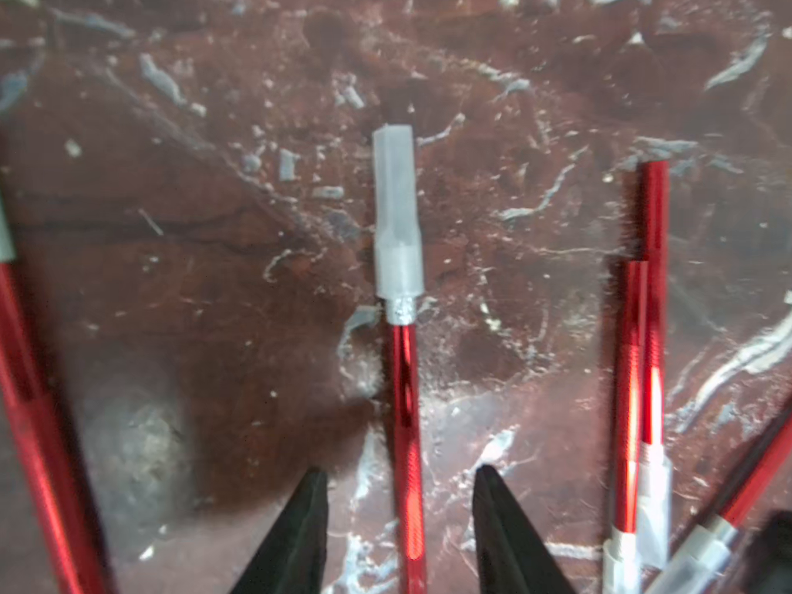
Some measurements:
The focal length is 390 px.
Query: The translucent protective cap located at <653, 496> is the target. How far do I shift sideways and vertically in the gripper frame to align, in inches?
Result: right 3.7 / down 2.0
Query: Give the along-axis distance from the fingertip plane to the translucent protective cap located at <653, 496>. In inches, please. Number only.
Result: 1.2
